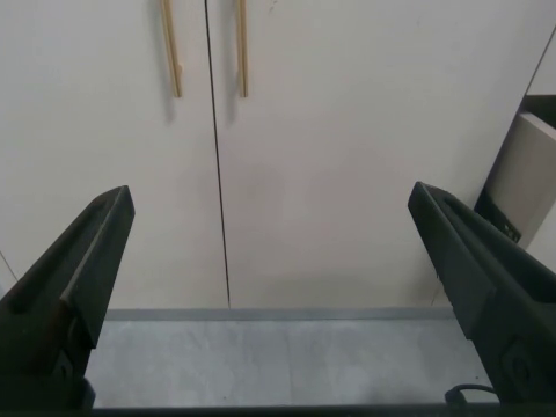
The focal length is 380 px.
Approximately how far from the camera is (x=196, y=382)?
29.66 inches

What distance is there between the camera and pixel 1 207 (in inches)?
22.81

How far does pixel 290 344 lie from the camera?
2.715 feet

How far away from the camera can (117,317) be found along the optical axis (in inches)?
33.19

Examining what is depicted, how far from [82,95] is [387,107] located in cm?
40.2

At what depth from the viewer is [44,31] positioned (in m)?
0.428

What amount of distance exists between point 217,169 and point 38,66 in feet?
0.867

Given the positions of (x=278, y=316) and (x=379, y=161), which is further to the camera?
(x=278, y=316)

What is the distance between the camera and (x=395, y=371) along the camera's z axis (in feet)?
2.619

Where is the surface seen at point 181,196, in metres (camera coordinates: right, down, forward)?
(-0.154, -0.019, 0.585)

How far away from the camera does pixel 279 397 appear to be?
741 millimetres

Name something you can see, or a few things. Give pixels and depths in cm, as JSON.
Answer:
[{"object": "cabinet doors", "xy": [222, 138], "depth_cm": 52.9}]

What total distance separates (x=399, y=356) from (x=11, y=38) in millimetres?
868

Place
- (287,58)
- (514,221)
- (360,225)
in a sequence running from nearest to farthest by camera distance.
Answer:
(287,58) < (514,221) < (360,225)

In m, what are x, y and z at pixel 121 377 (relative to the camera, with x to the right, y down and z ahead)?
(-0.325, 0.348, 0.750)

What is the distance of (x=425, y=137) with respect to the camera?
0.551 metres

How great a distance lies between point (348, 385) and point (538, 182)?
0.506 m
